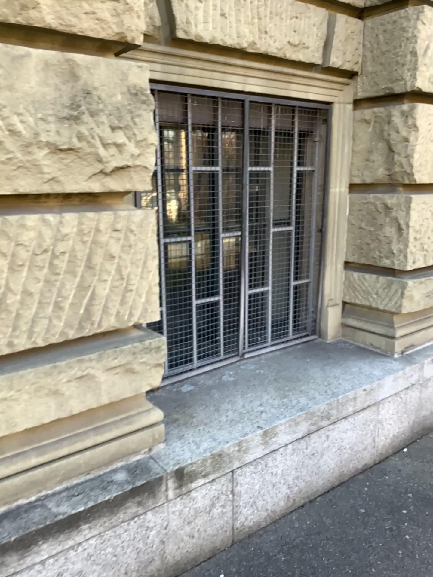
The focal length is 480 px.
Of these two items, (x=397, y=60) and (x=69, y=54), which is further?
(x=397, y=60)

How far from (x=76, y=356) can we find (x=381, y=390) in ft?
5.74

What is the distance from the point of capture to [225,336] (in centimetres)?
294

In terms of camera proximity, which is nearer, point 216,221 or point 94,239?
point 94,239

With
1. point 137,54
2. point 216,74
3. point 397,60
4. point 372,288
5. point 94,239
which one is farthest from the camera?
point 372,288

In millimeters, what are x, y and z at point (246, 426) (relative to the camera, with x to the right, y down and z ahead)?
(137, 653, 2191)

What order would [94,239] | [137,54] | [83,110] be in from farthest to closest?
[137,54]
[94,239]
[83,110]

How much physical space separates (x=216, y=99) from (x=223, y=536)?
7.03 ft

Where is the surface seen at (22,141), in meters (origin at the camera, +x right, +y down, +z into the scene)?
(-0.59, -0.43, 1.48)

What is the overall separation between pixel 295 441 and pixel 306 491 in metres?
0.34

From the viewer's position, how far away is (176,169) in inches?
96.5

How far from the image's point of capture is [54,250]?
1.62 meters

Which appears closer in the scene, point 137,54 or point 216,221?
point 137,54

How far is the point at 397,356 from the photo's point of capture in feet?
9.93

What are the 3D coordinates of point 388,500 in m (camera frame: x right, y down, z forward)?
(0.89, 1.12, 2.48)

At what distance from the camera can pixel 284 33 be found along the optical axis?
254cm

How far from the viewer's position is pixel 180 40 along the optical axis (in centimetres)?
217

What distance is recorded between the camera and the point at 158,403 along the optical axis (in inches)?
94.3

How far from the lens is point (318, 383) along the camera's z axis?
266 cm

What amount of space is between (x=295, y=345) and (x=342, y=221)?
875 millimetres

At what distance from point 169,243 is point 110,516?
1284 mm

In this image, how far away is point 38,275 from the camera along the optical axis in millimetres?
1604

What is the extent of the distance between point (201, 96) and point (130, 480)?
1848mm
